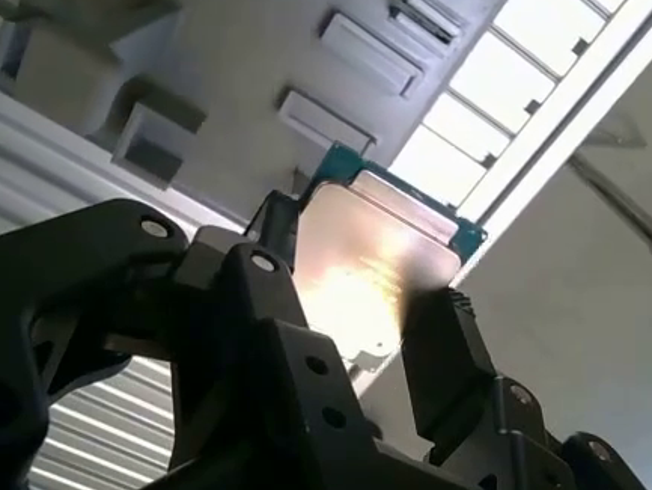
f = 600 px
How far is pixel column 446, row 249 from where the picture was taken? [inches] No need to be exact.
Depth: 6 in.
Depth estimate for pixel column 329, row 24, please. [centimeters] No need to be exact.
Maybe 32 cm.
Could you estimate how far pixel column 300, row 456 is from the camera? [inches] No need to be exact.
About 3 in from the camera.
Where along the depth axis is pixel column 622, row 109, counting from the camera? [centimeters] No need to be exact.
I'd say 120 cm.
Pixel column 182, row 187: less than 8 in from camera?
No
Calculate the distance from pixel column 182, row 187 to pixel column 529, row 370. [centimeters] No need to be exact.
Approximately 134 cm.
